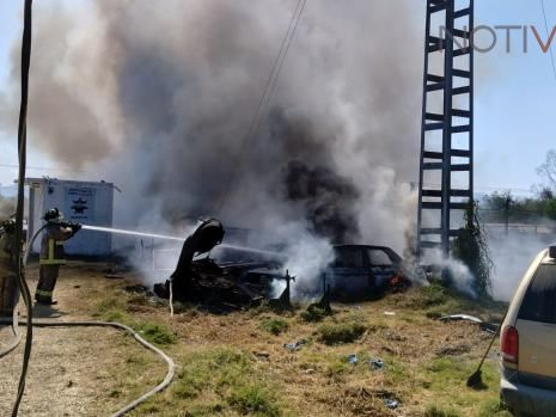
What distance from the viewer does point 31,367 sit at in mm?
5425

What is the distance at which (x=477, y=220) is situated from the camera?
1127cm

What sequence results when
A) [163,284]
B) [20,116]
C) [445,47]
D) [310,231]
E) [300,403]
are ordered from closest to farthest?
1. [20,116]
2. [300,403]
3. [163,284]
4. [445,47]
5. [310,231]

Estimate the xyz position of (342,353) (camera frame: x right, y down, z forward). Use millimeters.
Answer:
(755, 1692, 6404)

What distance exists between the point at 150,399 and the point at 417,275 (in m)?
7.77

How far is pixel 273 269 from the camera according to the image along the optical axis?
10.7 meters

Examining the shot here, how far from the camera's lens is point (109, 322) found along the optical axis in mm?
7401

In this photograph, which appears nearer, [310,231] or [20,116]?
[20,116]

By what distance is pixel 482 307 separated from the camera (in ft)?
30.7

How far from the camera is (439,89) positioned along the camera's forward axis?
12.9 m

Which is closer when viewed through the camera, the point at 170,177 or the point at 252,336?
the point at 252,336

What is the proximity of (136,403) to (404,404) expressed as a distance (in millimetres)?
2248

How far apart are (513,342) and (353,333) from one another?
3.50 meters

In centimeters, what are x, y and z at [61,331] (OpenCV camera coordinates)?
(-278, 158, 698)

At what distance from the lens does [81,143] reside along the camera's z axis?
26160 millimetres

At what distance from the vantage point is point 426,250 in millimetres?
13194

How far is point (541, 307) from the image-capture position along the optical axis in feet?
12.6

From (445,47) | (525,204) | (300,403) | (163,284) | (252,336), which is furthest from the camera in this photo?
(525,204)

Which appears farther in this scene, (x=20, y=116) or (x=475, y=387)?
(x=475, y=387)

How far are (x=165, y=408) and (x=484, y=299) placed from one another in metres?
7.61

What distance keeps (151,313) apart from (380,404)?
4.94m

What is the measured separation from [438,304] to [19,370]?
22.5 feet

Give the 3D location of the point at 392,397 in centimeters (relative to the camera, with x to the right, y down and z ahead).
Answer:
(102, 168, 487)
